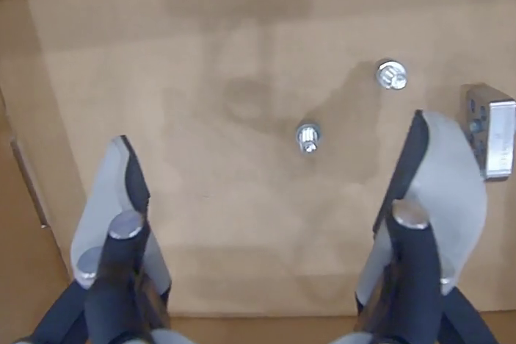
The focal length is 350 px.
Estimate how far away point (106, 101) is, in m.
0.176
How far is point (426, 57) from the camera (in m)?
0.155
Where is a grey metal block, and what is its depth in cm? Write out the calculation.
Position in the image: (491, 133)
Edges: (490, 87), (496, 181)
Size in pixels = sqrt((496 - 490)^2 + (181 - 87)^2) = 94 px
Physical size: about 3.9 cm
Distance from the camera = focal length * physical size / size in pixels = 350 * 3.9 / 94 = 14.5 cm
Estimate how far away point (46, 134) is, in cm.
18.5
